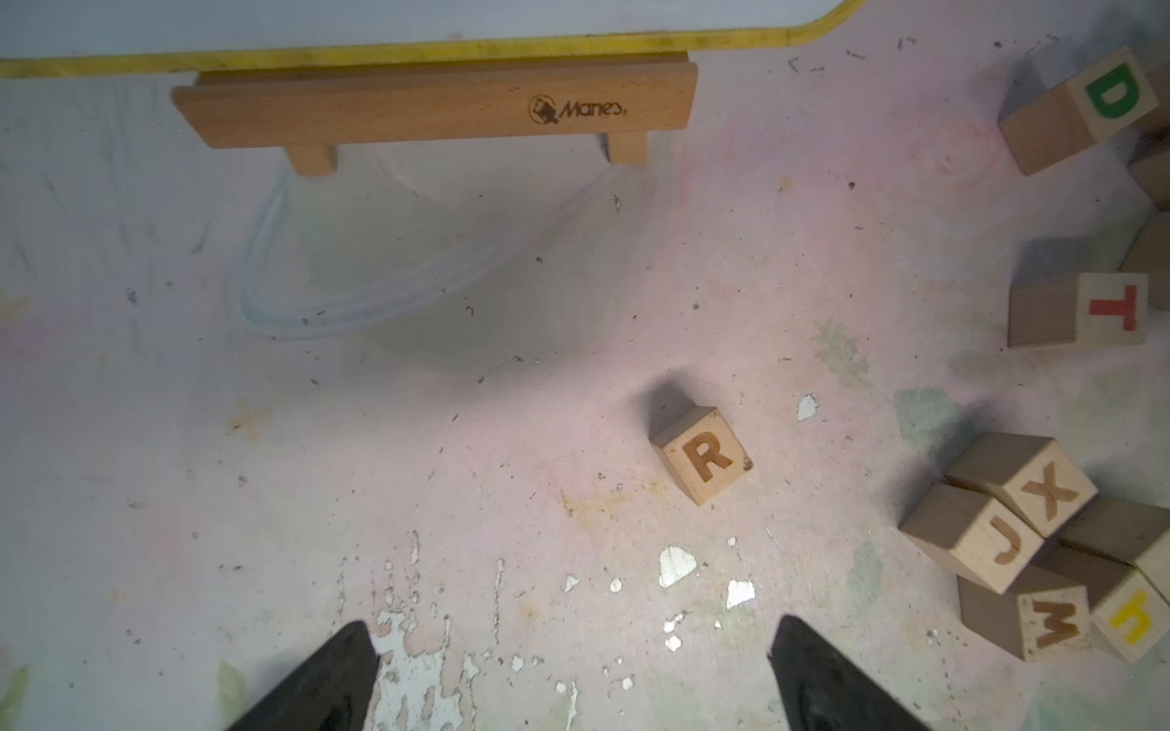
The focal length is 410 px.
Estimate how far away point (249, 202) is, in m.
0.207
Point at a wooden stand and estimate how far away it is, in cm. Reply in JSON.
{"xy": [437, 108], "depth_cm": 15.4}
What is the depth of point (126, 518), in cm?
21.2
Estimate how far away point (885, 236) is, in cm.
20.2
